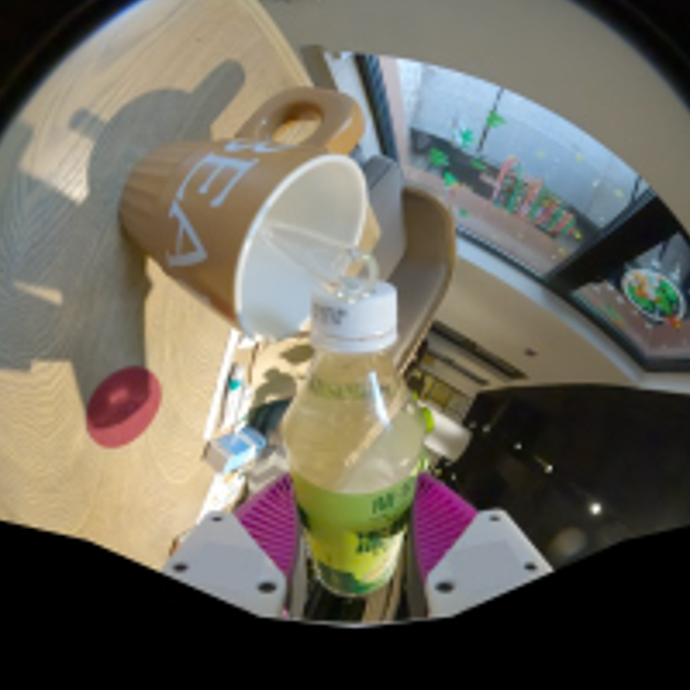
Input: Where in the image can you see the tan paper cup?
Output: [253, 205]
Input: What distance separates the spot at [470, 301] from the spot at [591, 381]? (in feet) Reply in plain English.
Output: The spot at [591, 381] lies at a distance from the spot at [470, 301] of about 4.3 ft.
